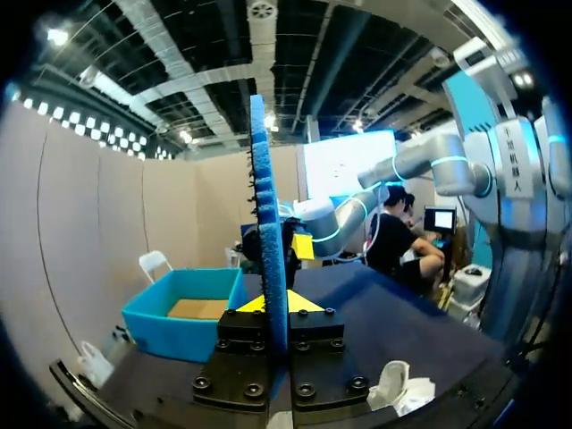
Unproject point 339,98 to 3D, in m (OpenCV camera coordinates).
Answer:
(1.784, -3.904, 5.064)

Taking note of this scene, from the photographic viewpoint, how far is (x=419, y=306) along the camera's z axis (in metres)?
0.472

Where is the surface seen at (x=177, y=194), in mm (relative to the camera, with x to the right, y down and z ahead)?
(-1471, -338, 2298)

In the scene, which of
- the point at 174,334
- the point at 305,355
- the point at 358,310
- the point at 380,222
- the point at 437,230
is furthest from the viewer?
the point at 437,230

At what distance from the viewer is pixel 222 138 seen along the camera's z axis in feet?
21.426

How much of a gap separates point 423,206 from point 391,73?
4109mm

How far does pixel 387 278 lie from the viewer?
0.761 m

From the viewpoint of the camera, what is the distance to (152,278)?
77.90 inches

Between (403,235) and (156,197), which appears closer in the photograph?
(403,235)

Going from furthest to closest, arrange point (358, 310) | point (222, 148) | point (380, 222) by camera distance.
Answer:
point (222, 148), point (380, 222), point (358, 310)

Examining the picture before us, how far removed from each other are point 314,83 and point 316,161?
13.502ft

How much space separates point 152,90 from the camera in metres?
3.203

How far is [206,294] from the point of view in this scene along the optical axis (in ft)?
2.254

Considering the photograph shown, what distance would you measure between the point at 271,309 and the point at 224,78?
5194mm

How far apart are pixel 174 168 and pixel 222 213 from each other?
0.962 m

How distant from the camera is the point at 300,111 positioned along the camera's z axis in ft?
19.018

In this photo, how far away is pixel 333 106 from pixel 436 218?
5319 millimetres

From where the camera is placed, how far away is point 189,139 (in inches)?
246.03

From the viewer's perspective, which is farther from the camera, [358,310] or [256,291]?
[256,291]

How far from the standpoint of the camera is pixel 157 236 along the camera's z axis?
2.056 m

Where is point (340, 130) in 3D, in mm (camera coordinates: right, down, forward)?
(2167, -3397, 6437)

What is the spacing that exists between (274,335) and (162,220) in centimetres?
259.9

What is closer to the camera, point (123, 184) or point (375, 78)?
point (123, 184)
